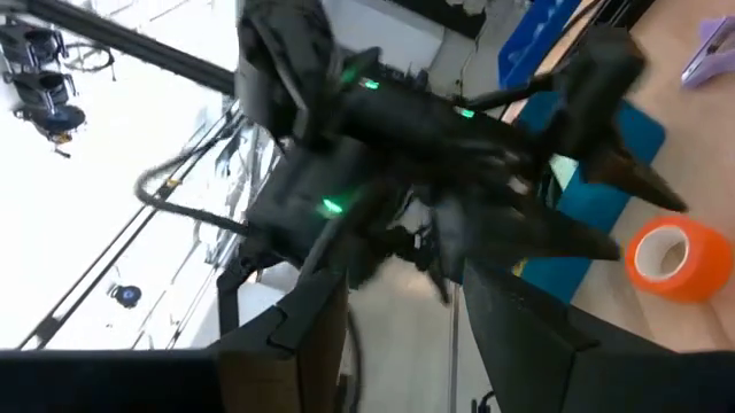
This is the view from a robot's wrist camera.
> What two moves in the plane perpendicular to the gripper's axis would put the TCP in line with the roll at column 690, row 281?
0.21 m to the right / 0.08 m down.
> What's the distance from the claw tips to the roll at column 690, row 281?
0.26 m.
